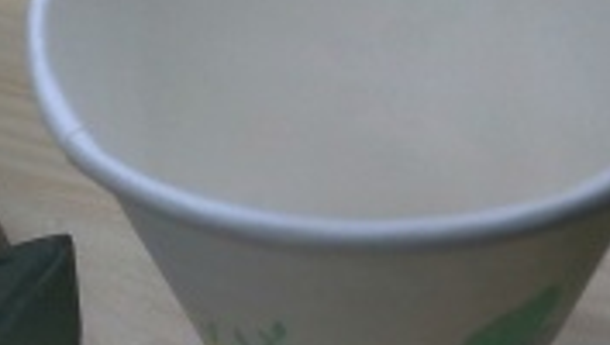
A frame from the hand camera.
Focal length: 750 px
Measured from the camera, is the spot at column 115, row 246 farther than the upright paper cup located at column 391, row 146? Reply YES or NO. YES
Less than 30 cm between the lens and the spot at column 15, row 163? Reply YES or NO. YES
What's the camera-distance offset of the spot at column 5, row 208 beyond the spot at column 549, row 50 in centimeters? 6.3 cm
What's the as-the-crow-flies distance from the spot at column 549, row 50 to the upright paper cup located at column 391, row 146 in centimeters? 3.1 cm
